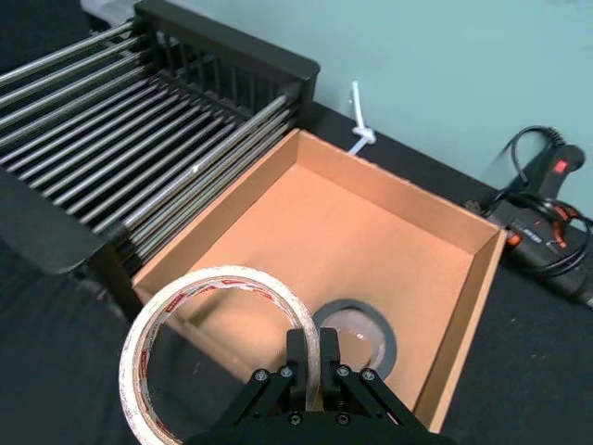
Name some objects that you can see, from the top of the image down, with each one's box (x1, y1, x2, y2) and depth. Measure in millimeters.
1. black metal dish rack: [0, 0, 320, 318], 357 mm
2. white plastic hook: [349, 81, 376, 156], 389 mm
3. black power tool: [480, 126, 593, 309], 289 mm
4. cardboard box: [134, 131, 505, 431], 324 mm
5. gray tape roll: [312, 299, 397, 379], 241 mm

